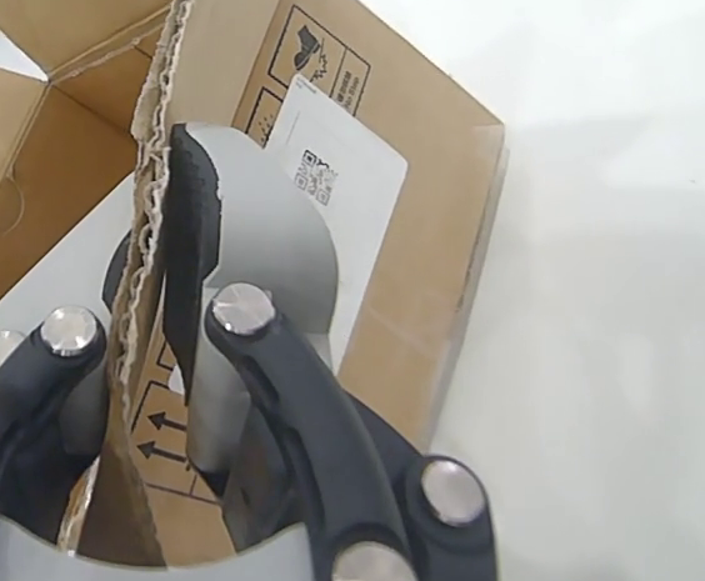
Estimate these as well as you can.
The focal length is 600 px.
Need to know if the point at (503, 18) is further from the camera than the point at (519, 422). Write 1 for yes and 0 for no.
1
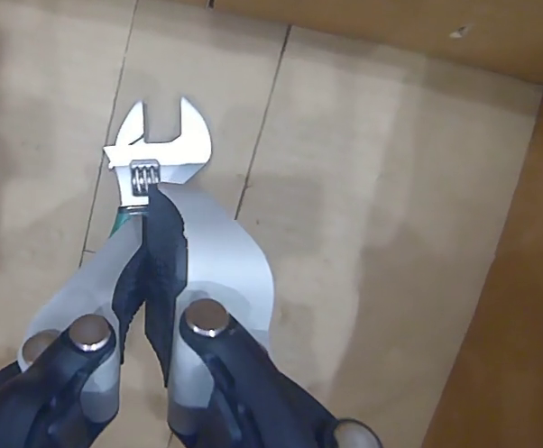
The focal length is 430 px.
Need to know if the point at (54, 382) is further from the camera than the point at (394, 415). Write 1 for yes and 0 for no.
0
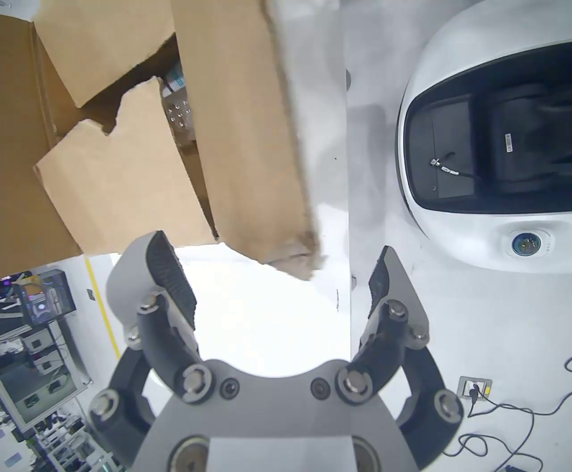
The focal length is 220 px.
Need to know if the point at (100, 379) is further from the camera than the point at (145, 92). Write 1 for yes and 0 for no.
1
